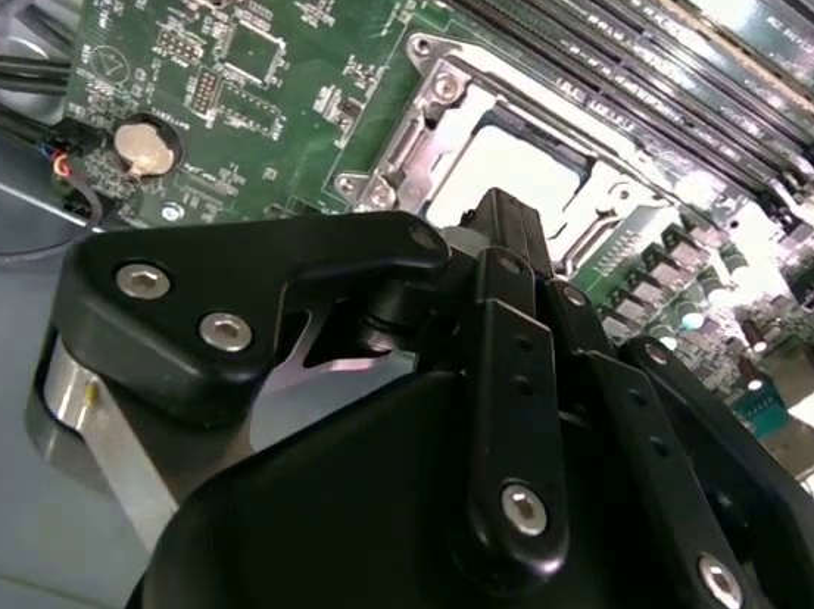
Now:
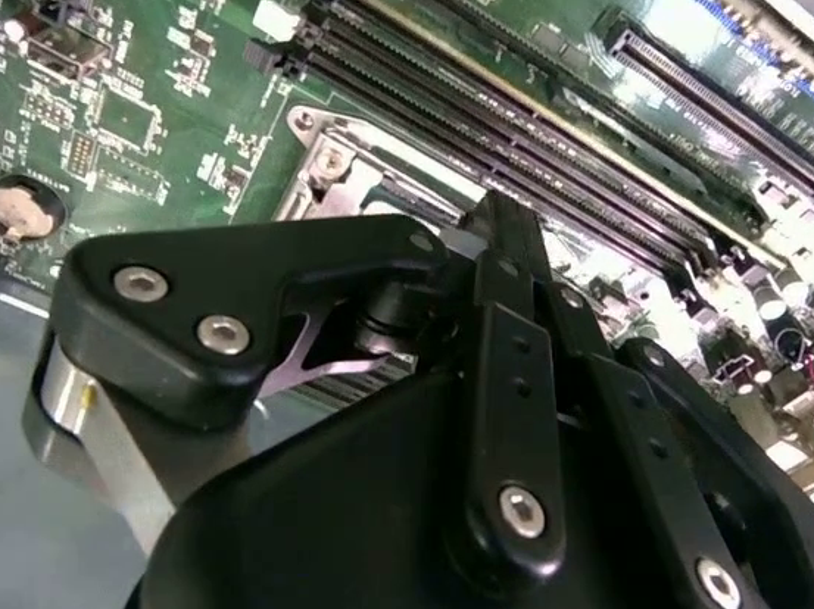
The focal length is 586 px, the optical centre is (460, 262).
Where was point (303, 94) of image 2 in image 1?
[423, 22]
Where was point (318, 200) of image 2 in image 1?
[431, 127]
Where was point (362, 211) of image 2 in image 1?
[472, 137]
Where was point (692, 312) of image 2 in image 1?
[789, 230]
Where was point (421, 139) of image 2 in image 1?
[533, 62]
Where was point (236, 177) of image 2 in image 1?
[351, 108]
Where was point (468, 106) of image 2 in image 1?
[580, 28]
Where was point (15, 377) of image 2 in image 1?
hidden
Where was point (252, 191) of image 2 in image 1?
[365, 123]
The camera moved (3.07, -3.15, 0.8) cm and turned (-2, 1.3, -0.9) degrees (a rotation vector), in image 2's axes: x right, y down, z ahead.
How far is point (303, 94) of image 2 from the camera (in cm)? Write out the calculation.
In image 1: (423, 22)
Lens distortion: small
Without the rotation = (423, 22) rotated by (2, -1.3, 0.9) degrees = (413, -3)
Disparity in x = 413 - 303 = 110 px
Pixels from centre = 413 - 460 = -47 px
Depth = (focal length * move right - pixels from centre * move ahead) / disparity = (586 * 3.07 - (-47) * 0.8) / 110 = (1799.02 - (-37.6)) / 110 = 1836.62 / 110 = 16.7 cm
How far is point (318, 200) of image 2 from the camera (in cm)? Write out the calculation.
In image 1: (431, 127)
Lens distortion: small
Without the rotation = (431, 127) rotated by (2, -1.3, 0.9) degrees = (420, 105)
Disparity in x = 420 - 318 = 102 px
Pixels from centre = 420 - 460 = -40 px
Depth = (focal length * move right - pixels from centre * move ahead) / disparity = (586 * 3.07 - (-40) * 0.8) / 102 = (1799.02 - (-32)) / 102 = 1831.02 / 102 = 18.0 cm
